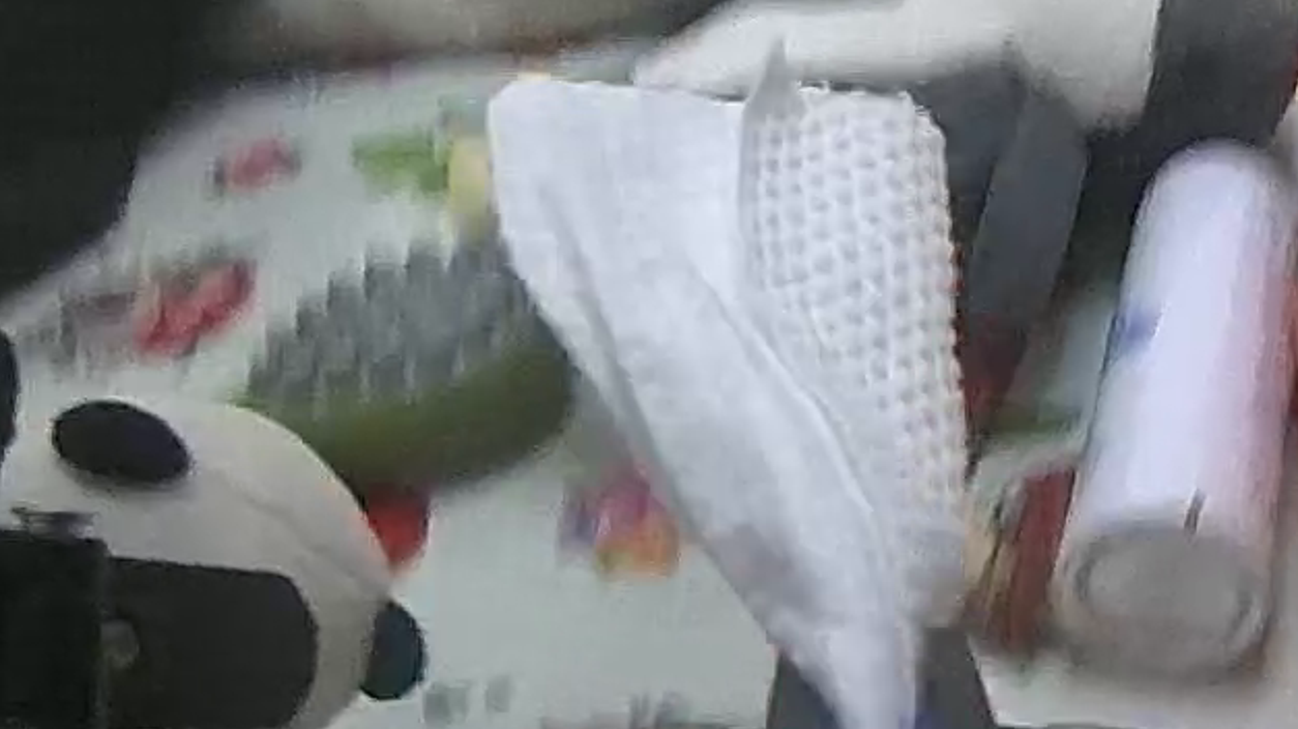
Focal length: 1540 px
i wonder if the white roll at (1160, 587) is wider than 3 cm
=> yes
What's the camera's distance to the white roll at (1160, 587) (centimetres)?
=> Maybe 38.9 cm.
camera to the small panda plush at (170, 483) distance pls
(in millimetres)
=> About 172 mm from the camera.
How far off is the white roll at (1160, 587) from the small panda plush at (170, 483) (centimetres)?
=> About 27.6 cm.
